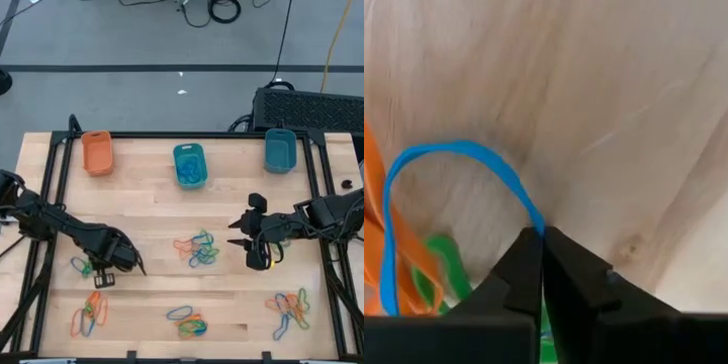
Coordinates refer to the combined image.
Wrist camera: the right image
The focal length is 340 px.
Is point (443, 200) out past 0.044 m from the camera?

yes

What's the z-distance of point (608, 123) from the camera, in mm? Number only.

94

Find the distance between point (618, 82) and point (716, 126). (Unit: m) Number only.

0.030

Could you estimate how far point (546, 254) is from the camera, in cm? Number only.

8.8

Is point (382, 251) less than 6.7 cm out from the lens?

no

